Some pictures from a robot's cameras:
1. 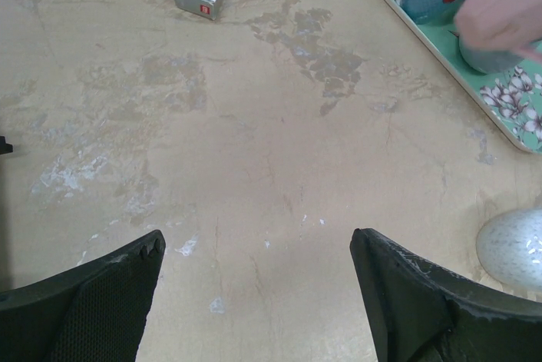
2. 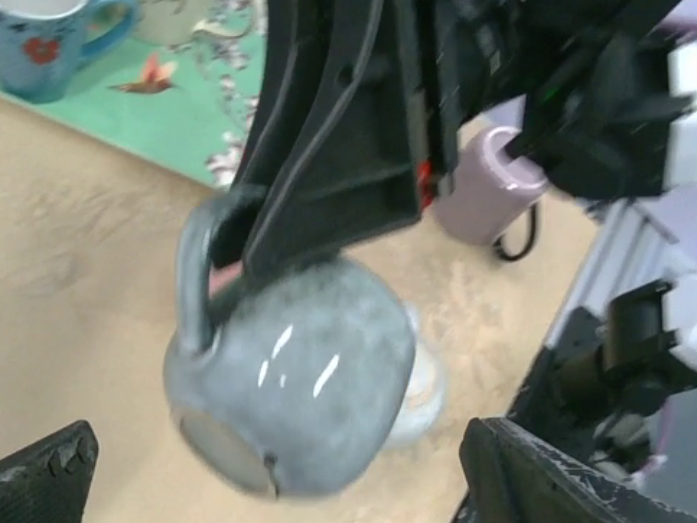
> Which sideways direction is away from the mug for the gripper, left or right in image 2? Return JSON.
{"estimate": "right"}
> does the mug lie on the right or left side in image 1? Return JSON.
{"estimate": "right"}
